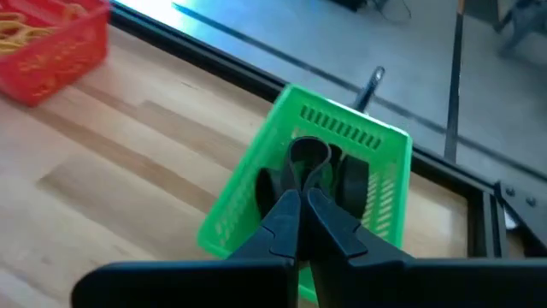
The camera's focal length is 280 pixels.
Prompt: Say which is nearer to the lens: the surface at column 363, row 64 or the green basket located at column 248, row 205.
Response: It's the green basket located at column 248, row 205.

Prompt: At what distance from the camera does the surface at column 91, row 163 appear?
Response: That's 21.9 cm.

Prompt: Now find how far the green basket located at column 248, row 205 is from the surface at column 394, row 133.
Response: I'd say 13.3 cm.

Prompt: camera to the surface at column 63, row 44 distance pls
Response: Depth: 22.6 cm.

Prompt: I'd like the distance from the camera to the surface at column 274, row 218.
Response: 7.8 cm from the camera.

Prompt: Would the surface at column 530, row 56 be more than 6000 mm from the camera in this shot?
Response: No

